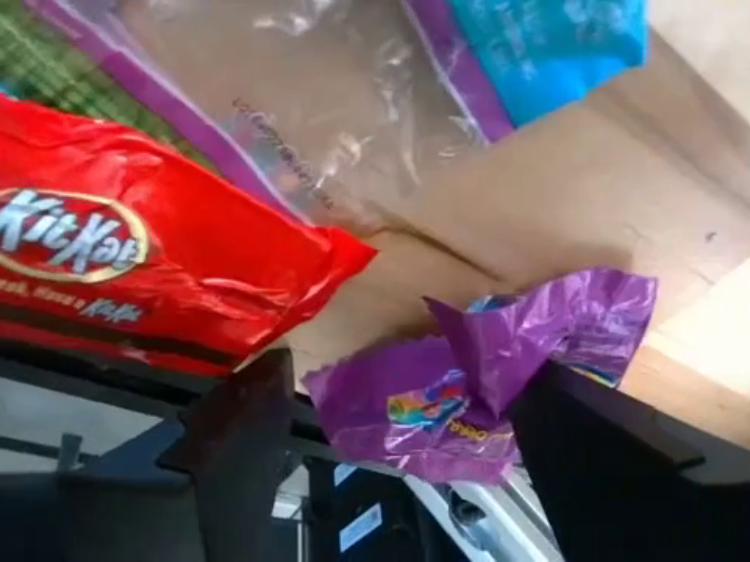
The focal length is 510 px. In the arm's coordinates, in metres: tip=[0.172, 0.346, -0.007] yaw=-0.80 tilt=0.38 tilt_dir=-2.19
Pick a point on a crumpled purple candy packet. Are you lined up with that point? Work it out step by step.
Crumpled purple candy packet: pixel (483, 375)
Going straight down, the gripper lands at: (407, 368)
Offset right in the image ≈ 0.010 m
Offset up in the image ≈ 0.015 m
Image right, in the arm's axes = (cos(yaw), sin(yaw)) = (cos(-0.80), sin(-0.80)) = (0.697, -0.717)
Image up, in the arm's axes = (-sin(yaw), cos(yaw)) = (0.717, 0.697)
Move = offset right × image right + offset up × image up = 0.010 × (0.697, -0.717) + 0.015 × (0.717, 0.697) = (0.018, 0.003) m
Goal = tip + move = (0.172, 0.346) + (0.018, 0.003) = (0.190, 0.349) m
Distance to move = √(0.018² + 0.003²) = 0.018 m
Lined up (within 0.02 m)? 0.018 < 0.02, so yes
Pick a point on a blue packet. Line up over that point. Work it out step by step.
Blue packet: pixel (553, 38)
Going straight down, the gripper lands at: (407, 368)
Offset right in the image ≈ 0.012 m
Offset up in the image ≈ 0.067 m
Image right, in the arm's axes = (cos(yaw), sin(yaw)) = (cos(-0.80), sin(-0.80)) = (0.697, -0.717)
Image up, in the arm's axes = (-sin(yaw), cos(yaw)) = (0.717, 0.697)
Move = offset right × image right + offset up × image up = 0.012 × (0.697, -0.717) + 0.067 × (0.717, 0.697) = (0.056, 0.038) m
Goal = tip + move = (0.172, 0.346) + (0.056, 0.038) = (0.228, 0.384) m
Distance to move = √(0.056² + 0.038²) = 0.068 m
Lined up to begin with (within 0.02 m)? 0.068 ≥ 0.02, so no
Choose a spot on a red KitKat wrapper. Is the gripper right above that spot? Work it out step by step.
Red KitKat wrapper: pixel (83, 234)
Going straight down, the gripper lands at: (407, 368)
Offset right in the image ≈ -0.047 m
Offset up in the image ≈ 0.048 m
Image right, in the arm's axes = (cos(yaw), sin(yaw)) = (cos(-0.80), sin(-0.80)) = (0.697, -0.717)
Image up, in the arm's axes = (-sin(yaw), cos(yaw)) = (0.717, 0.697)
Move = offset right × image right + offset up × image up = -0.047 × (0.697, -0.717) + 0.048 × (0.717, 0.697) = (0.002, 0.067) m
Goal = tip + move = (0.172, 0.346) + (0.002, 0.067) = (0.174, 0.413) m
Distance to move = √(0.002² + 0.067²) = 0.067 m
Lined up (within 0.02 m)? 0.067 ≥ 0.02, so no
